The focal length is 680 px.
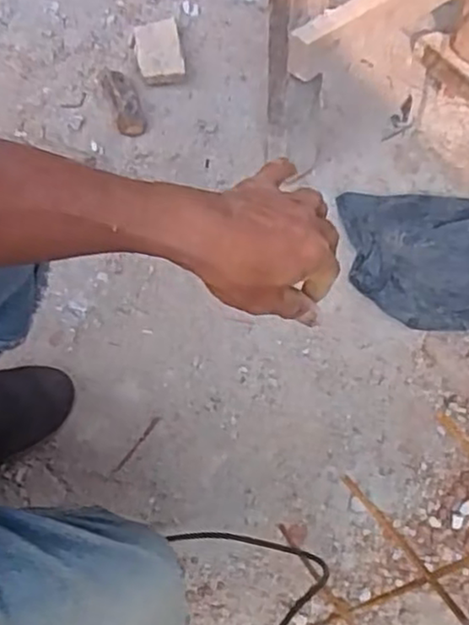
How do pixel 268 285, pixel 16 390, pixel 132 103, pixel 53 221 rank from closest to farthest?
pixel 53 221 < pixel 268 285 < pixel 16 390 < pixel 132 103

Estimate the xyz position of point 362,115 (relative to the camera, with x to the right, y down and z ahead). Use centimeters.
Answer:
(20.2, -31.3, 107.7)

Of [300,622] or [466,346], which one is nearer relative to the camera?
[300,622]

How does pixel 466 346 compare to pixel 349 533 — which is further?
pixel 466 346

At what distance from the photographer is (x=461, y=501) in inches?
33.40

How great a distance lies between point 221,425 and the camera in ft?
2.707

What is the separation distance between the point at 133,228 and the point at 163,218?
0.018 meters

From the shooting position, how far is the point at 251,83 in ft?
3.401

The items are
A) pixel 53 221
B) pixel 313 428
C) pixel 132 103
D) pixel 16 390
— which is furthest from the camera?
pixel 132 103

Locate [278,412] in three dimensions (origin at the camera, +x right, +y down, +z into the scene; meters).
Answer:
(0.054, 0.124, 0.844)

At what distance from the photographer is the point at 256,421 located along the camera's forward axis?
0.835 meters

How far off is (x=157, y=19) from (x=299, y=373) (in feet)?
2.004

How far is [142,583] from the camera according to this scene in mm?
515

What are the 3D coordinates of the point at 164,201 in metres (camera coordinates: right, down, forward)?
(-0.041, -0.066, 0.396)

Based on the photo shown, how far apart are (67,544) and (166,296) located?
43.5 centimetres

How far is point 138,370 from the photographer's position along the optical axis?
83.6cm

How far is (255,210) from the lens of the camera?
16.90 inches

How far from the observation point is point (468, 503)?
2.782 feet

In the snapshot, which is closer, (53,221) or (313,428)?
(53,221)

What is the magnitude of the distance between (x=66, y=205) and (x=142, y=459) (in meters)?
0.477

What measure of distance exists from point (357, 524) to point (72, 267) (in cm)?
48.4

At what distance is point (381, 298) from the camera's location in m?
0.910

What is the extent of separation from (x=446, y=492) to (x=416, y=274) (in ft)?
0.935
